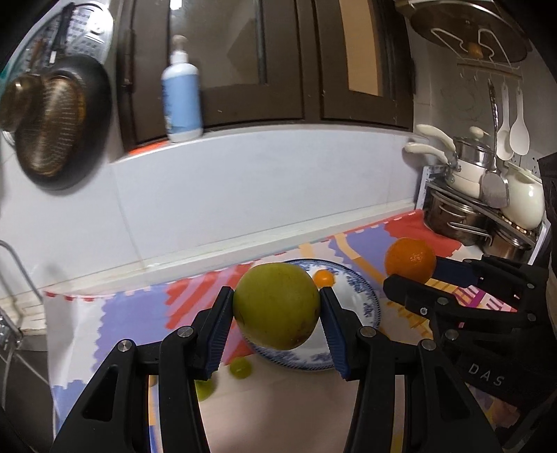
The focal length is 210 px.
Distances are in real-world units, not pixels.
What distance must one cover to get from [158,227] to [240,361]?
253 millimetres

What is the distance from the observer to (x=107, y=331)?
263 mm

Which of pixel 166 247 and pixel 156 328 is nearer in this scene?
pixel 156 328

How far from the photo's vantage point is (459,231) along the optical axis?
40.1cm

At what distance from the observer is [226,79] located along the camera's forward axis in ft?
1.04

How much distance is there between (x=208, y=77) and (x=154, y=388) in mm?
508

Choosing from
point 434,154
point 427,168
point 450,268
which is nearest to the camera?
point 450,268

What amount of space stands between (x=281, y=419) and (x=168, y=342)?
7.96 inches

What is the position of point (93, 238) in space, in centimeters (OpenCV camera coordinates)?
(-33.1, 0.3, 28.2)

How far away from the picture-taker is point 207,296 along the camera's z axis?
34.8 cm

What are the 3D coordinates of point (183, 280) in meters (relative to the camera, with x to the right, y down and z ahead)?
(-0.174, 0.082, 0.370)

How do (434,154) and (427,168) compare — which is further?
(427,168)

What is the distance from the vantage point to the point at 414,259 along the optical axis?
0.377 feet

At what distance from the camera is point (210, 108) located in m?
0.33

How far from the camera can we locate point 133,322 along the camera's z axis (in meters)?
0.29

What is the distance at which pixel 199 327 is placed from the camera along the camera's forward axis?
78mm

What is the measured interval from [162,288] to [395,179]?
597 mm
